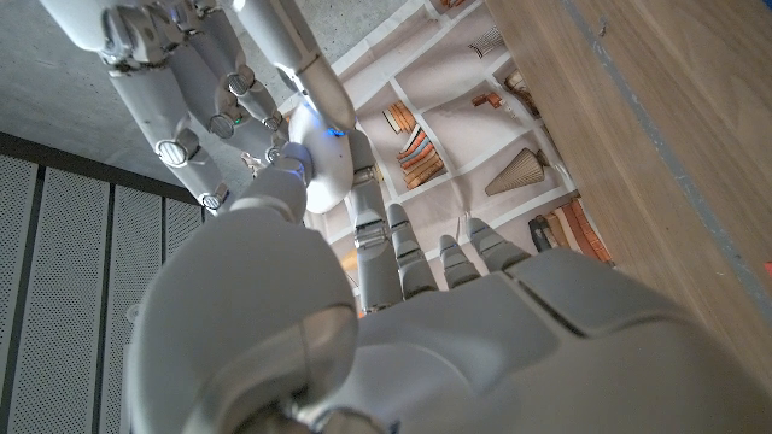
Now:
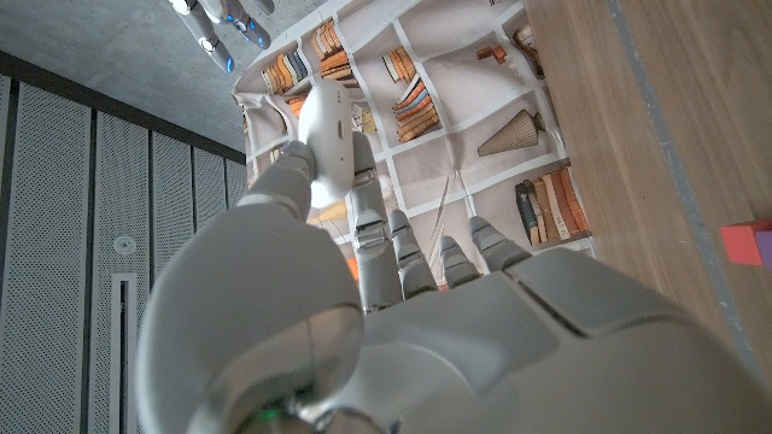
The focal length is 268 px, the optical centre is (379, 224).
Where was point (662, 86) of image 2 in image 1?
[667, 125]
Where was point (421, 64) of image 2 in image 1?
[420, 115]
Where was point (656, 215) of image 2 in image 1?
[685, 246]
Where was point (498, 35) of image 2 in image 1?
[491, 83]
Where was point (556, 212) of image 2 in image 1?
[574, 244]
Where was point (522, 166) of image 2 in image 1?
[532, 202]
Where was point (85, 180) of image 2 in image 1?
[101, 252]
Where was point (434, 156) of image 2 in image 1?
[443, 199]
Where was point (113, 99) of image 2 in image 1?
[130, 172]
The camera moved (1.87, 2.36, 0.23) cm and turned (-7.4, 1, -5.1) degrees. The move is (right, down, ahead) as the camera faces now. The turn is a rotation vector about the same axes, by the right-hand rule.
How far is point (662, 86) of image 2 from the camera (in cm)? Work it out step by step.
Match in image 1: (667, 125)
Lens distortion: small, but non-square pixels can throw off triangulation
Depth ≈ 26.6 cm
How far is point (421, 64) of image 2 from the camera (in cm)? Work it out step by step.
Match in image 1: (420, 115)
Lens distortion: small, but non-square pixels can throw off triangulation
Depth ≈ 67.8 cm
